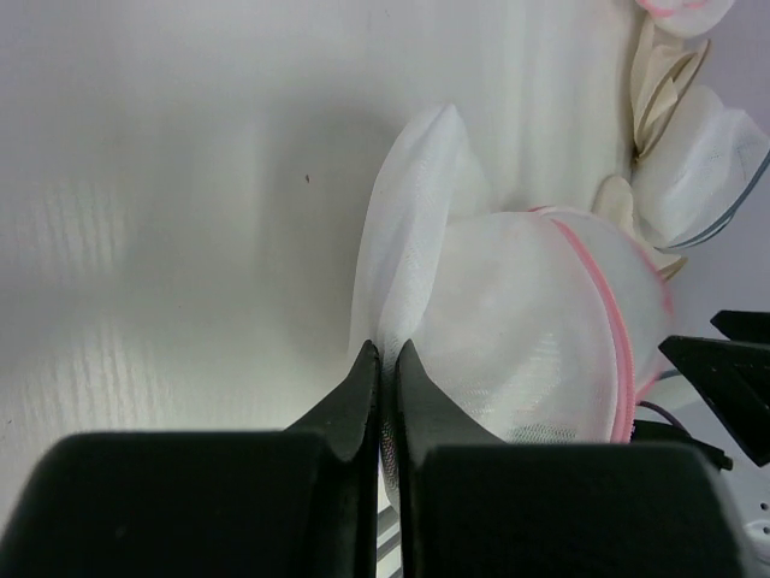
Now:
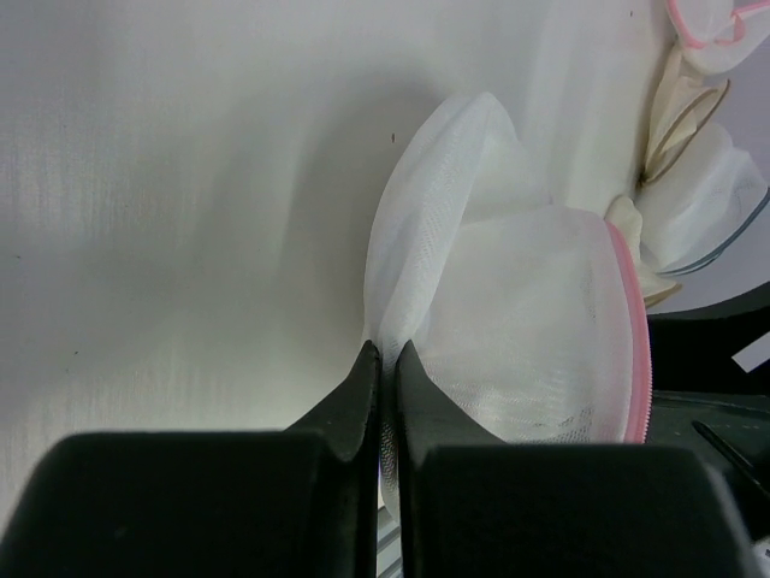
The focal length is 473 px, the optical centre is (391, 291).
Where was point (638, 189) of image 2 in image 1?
[632, 165]
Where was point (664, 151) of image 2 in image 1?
[649, 124]
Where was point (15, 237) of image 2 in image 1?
out of view
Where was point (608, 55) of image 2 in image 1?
[561, 44]
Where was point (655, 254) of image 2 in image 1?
[657, 229]
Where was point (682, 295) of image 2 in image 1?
[698, 266]
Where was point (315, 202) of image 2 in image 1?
[236, 252]
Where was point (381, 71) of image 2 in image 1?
[285, 120]
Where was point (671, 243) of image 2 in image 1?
[674, 216]
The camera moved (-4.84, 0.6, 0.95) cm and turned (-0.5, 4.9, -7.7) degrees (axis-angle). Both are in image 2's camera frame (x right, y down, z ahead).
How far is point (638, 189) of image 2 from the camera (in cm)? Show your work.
Same point in image 1: (632, 165)
Lens distortion: small
Without the rotation = (632, 165) rotated by (0.5, -4.9, 7.7) degrees = (598, 195)
Parallax in x = 598 − 638 = -40 px
Pixels from centre = 598 − 391 = 207 px
Depth = (focal length × move right − pixels from centre × move ahead) ÷ parallax = (473 × (-4.84) − 207 × 0.95) ÷ (-40) = (-2289.32 − 196.65) ÷ (-40) = -2485.97 ÷ (-40) = 62.1 cm
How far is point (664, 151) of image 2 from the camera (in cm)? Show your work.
Same point in image 1: (649, 124)
Lens distortion: small
Without the rotation = (649, 124) rotated by (0.5, -4.9, 7.7) degrees = (619, 159)
Parallax in x = 619 − 664 = -45 px
Pixels from centre = 619 − 391 = 228 px
Depth = (focal length × move right − pixels from centre × move ahead) ÷ parallax = (473 × (-4.84) − 228 × 0.95) ÷ (-45) = (-2289.32 − 216.6) ÷ (-45) = -2505.92 ÷ (-45) = 55.7 cm
